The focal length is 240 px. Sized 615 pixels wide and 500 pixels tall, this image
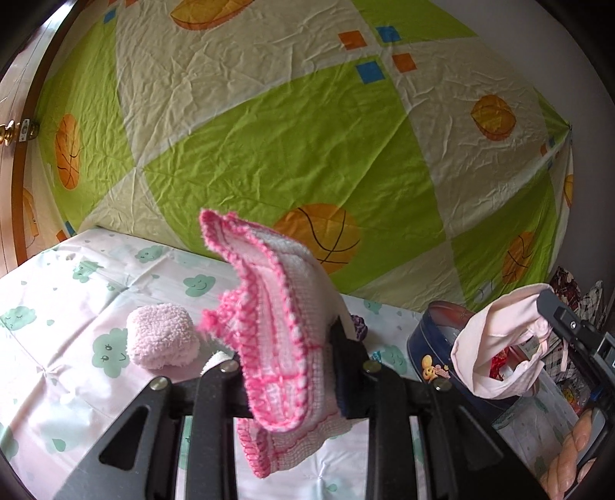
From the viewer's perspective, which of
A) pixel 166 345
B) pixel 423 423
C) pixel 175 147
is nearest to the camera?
pixel 423 423

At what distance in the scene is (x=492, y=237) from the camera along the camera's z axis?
16.22 inches

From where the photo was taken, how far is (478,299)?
470 millimetres

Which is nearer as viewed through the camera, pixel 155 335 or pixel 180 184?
pixel 155 335

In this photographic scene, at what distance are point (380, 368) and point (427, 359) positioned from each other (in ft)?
0.827

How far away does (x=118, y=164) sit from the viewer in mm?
289

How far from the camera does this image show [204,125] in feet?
0.918

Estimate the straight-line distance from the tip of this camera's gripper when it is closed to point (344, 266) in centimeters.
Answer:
29.1

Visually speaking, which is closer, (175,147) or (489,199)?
(175,147)

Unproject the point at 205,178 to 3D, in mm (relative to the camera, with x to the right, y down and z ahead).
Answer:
(-142, -126, 315)

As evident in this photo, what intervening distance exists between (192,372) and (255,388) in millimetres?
153

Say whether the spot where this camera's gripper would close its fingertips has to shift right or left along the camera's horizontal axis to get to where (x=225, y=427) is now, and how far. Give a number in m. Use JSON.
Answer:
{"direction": "left", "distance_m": 0.021}

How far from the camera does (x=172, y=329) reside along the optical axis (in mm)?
187

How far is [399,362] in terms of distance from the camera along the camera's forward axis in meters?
0.293

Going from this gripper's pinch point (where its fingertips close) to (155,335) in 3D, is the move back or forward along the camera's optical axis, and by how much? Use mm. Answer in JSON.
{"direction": "forward", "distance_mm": 40}

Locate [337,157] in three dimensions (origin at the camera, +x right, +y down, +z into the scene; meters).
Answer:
(0.054, -0.153, 0.313)

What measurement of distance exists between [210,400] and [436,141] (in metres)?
0.429

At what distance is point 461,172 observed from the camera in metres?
0.327

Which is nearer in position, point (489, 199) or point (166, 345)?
point (166, 345)

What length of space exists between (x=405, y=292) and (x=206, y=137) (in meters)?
0.466

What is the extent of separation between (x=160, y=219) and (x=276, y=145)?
0.745ft

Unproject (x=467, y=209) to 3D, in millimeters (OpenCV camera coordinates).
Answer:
(322, -103, 360)

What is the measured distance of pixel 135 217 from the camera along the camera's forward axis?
34.5 cm

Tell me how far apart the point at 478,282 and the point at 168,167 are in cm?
68.7

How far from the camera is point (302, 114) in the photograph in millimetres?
285

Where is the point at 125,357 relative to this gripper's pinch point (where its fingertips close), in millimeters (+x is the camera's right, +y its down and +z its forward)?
(-165, 55, 33)

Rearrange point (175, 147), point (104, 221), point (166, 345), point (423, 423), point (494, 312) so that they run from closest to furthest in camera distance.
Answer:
point (423, 423) < point (494, 312) < point (166, 345) < point (175, 147) < point (104, 221)
